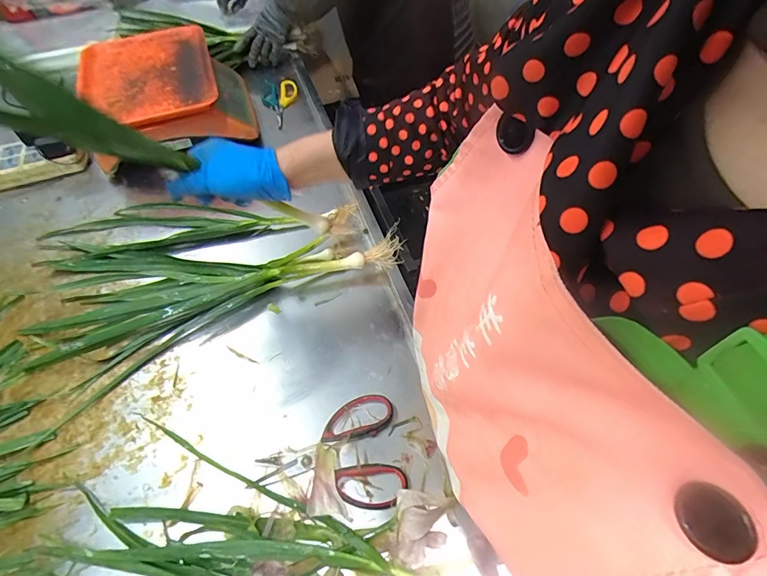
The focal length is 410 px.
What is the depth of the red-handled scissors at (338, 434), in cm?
48.0
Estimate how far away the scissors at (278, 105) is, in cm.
87.6
